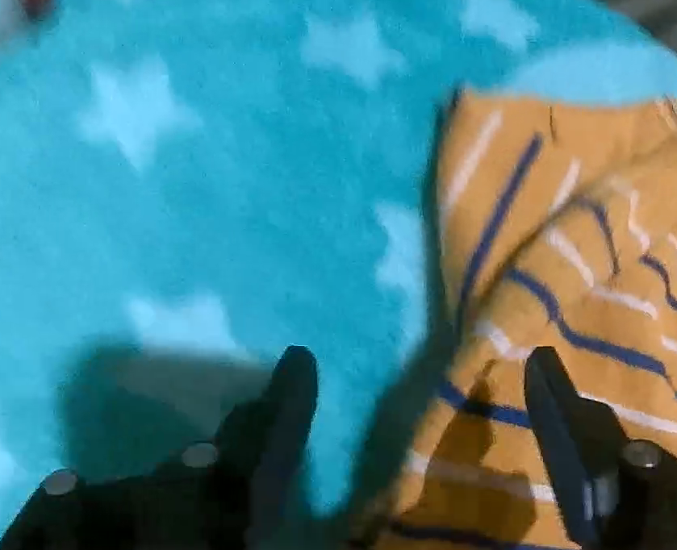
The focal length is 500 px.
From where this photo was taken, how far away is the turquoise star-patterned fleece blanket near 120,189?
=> Roughly 20.1 cm
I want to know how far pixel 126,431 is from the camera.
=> Roughly 17.1 cm
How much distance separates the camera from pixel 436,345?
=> Roughly 19.8 cm
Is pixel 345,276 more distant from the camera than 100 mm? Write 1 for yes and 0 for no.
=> 1
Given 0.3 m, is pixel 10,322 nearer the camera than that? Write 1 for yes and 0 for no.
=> 1
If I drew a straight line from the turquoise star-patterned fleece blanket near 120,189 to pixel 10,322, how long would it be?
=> Roughly 7.7 cm
